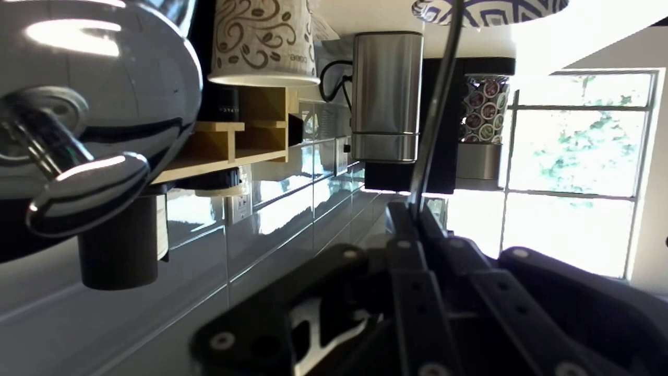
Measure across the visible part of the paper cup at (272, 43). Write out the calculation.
Real span ≈ 7.3 cm
Endpoints: (213, 43), (312, 43)
Apparent span = 312 − 213 = 99 px
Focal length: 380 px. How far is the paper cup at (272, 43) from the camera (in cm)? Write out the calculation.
Depth = focal length × real span ÷ apparent span = 380 × 7.3 ÷ 99 = 28.0 cm
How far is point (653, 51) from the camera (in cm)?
332.2
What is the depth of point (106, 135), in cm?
16.8
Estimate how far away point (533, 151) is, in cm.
389.4
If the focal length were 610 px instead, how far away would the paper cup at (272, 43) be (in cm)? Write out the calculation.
Depth = focal length × real span ÷ apparent span = 610 × 7.3 ÷ 99 = 45.0 cm
